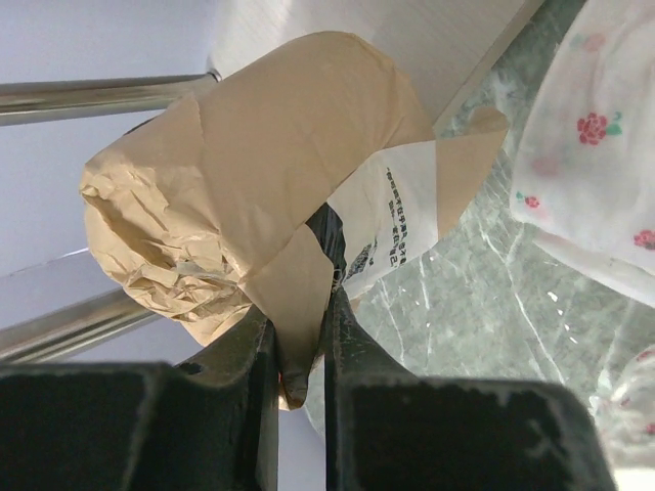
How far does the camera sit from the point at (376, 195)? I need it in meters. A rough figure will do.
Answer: ~0.14 m
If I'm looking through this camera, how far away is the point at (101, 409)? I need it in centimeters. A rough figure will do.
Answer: ~4 cm
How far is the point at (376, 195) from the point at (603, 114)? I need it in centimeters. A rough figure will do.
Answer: ~7 cm
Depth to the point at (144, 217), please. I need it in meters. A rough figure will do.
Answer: ~0.12 m
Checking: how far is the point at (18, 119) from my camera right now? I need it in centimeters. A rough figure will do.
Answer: ~25 cm
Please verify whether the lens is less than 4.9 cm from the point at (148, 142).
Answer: no
